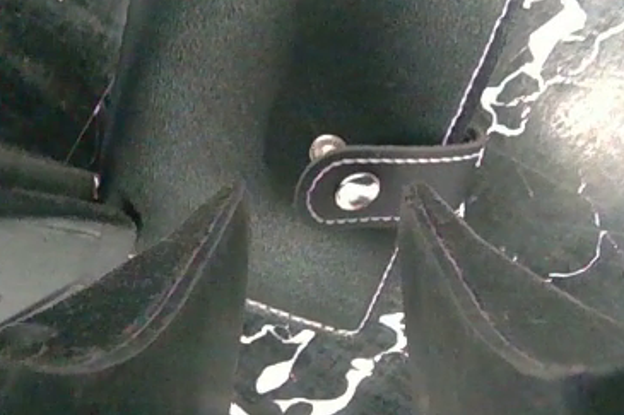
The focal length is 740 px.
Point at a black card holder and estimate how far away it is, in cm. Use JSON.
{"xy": [322, 4], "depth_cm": 15.3}
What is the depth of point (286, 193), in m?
0.172
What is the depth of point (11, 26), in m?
0.185
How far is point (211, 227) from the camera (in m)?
0.114
